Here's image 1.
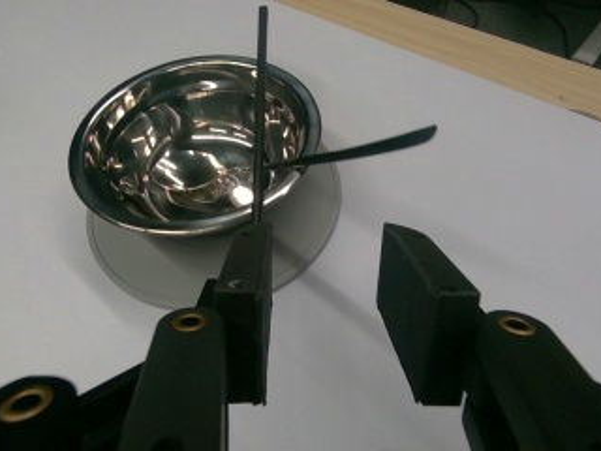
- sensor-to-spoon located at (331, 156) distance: 19.0 cm.
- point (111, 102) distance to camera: 24.0 cm.
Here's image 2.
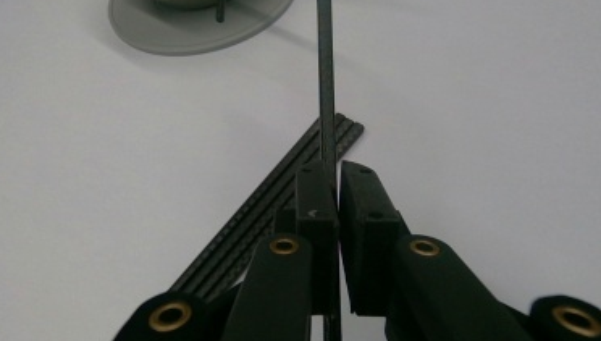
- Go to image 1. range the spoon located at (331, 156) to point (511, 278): 12.2 cm.
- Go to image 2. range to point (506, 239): 16.8 cm.
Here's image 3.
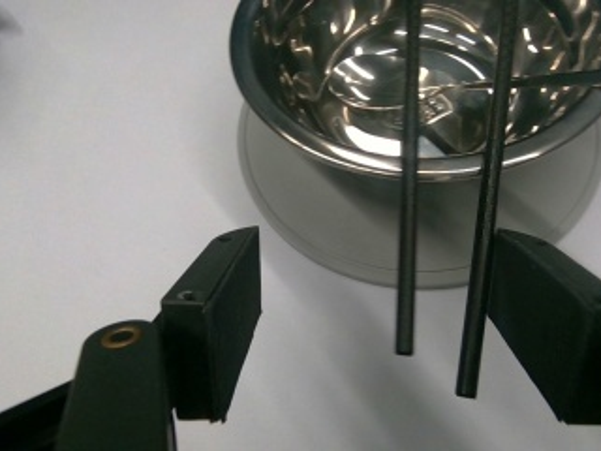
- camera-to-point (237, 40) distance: 14.9 cm.
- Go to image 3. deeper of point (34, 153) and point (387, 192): Point (34, 153).
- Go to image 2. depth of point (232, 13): 26.4 cm.
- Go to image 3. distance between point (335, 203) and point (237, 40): 7.1 cm.
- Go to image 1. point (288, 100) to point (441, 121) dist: 12.0 cm.
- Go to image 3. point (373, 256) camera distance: 15.3 cm.
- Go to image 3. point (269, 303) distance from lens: 15.7 cm.
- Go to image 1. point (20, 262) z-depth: 23.6 cm.
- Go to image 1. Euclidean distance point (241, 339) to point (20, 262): 22.6 cm.
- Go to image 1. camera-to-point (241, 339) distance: 7.3 cm.
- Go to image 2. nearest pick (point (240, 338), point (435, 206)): Point (240, 338).
